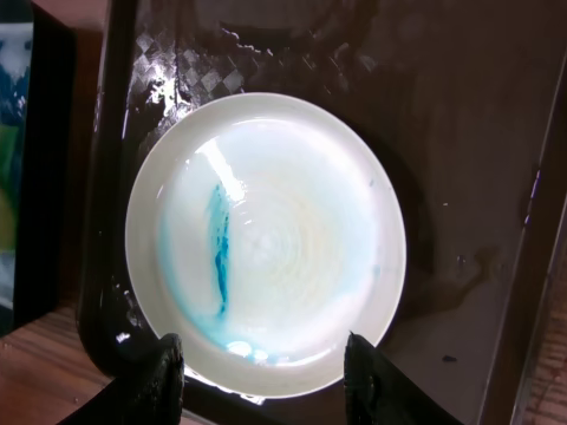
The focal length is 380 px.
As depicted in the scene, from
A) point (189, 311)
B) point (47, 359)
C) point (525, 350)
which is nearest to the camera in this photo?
point (525, 350)

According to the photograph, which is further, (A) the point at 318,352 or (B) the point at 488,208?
(A) the point at 318,352

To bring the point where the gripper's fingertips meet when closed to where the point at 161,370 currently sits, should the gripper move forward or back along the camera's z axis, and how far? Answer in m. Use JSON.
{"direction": "back", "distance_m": 0.020}

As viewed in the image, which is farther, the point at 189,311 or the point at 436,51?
the point at 189,311

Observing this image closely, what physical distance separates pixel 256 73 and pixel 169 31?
0.08 metres

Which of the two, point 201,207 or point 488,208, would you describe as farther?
point 201,207

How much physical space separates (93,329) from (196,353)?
0.317ft

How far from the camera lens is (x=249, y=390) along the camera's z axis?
0.827ft

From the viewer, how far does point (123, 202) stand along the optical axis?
0.29 meters

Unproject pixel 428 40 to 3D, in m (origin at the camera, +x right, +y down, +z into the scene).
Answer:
(0.079, -0.094, 0.213)

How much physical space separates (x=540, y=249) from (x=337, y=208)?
0.344 ft

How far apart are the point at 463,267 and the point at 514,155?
64 mm

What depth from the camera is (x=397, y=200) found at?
21.4 centimetres

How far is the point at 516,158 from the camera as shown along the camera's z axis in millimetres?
201

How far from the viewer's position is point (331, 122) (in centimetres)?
22.1

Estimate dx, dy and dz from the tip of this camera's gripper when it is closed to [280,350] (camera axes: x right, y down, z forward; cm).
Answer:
(0.3, 5.5, 15.4)

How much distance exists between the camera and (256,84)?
24.9cm

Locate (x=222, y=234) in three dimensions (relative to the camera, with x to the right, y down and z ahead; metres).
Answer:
(-0.042, 0.015, 0.259)

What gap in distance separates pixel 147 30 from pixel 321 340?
25.2 cm

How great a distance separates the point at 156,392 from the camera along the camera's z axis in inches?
2.84

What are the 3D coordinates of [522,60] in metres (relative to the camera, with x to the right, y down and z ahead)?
(0.121, -0.077, 0.198)

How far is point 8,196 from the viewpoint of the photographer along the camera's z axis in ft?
1.03

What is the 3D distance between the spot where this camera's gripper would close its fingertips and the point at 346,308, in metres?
0.14

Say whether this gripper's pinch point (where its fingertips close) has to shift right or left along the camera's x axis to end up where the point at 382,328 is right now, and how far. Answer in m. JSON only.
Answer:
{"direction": "right", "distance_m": 0.060}

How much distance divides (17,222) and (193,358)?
165 mm

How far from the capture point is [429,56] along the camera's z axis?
8.40 inches

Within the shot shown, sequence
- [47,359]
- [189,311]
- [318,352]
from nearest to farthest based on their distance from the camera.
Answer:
1. [318,352]
2. [189,311]
3. [47,359]
